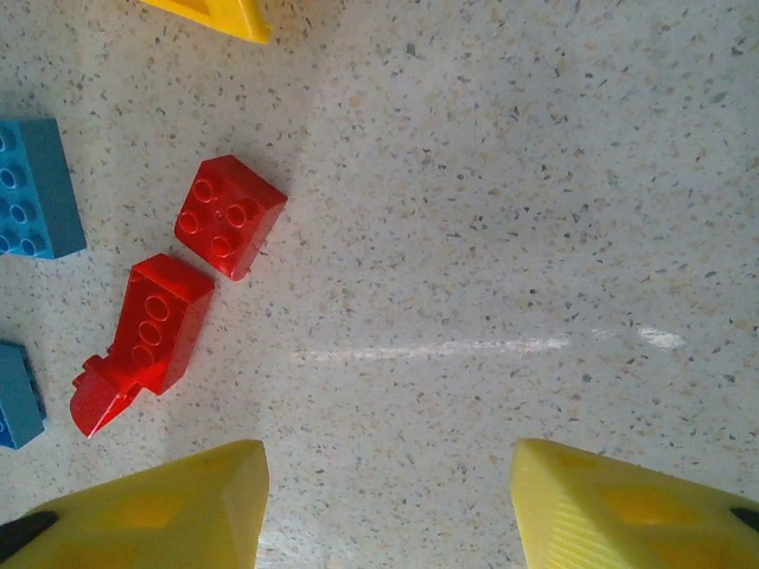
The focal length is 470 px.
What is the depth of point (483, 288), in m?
0.188
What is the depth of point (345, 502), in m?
0.258
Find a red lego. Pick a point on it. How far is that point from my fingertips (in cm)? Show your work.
Where the fingertips would meet: at (388, 461), depth ≈ 9.3 cm
Red lego: at (230, 212), depth ≈ 18.0 cm
Forward = object depth - fingertip depth = 18.0 - 9.3 = 8.7 cm
Right of the fingertips ≈ -6.0 cm
Down from the fingertips ≈ -6.4 cm
Straight-line distance = √(forward² + right² + down²) = √(8.7² + (-6.0)² + (-6.4)²) = 12.4 cm
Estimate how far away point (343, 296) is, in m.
0.207
